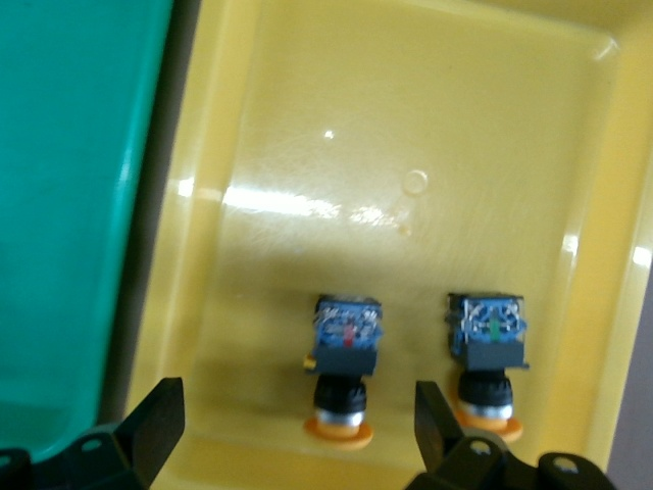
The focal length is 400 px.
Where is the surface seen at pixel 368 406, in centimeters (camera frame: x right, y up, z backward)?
(2.4, -9.7, -23.8)

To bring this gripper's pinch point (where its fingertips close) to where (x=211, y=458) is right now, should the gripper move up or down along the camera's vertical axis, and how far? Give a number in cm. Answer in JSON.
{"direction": "down", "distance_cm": 6.0}

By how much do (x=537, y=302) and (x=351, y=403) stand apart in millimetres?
130

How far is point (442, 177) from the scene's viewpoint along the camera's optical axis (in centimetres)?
23.7

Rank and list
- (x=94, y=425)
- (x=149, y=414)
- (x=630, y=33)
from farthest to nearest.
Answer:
(x=630, y=33) → (x=94, y=425) → (x=149, y=414)

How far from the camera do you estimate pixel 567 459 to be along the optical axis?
96 millimetres

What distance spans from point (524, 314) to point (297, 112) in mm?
184

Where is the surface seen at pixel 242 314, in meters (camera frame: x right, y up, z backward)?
(-0.051, -0.040, -0.231)

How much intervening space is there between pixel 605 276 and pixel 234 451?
0.239 meters

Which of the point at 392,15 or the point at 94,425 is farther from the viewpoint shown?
the point at 392,15

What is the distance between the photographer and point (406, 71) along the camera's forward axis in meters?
0.234

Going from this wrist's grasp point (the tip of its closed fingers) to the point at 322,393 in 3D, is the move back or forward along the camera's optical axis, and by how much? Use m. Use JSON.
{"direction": "forward", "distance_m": 0.048}

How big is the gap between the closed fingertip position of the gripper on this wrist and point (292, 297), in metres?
0.076

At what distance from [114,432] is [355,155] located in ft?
0.585

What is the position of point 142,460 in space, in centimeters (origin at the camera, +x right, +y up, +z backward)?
(-5.5, -6.4, -11.6)

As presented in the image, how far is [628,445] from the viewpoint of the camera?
25.0 centimetres

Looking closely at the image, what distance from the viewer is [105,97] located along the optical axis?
8.81 inches

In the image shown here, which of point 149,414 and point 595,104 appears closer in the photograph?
point 149,414

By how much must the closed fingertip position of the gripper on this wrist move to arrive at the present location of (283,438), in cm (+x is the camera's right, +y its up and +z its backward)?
(-1.7, -5.5, -7.1)

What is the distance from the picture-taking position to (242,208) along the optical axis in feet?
0.753

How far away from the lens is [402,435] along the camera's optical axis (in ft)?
0.786

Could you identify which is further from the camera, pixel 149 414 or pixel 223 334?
pixel 223 334

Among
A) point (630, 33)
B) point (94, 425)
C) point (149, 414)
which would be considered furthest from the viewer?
point (630, 33)

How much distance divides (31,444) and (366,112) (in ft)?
0.846

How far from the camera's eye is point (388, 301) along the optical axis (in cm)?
23.6

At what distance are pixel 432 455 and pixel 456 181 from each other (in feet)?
0.528

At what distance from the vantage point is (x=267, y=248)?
0.231 metres
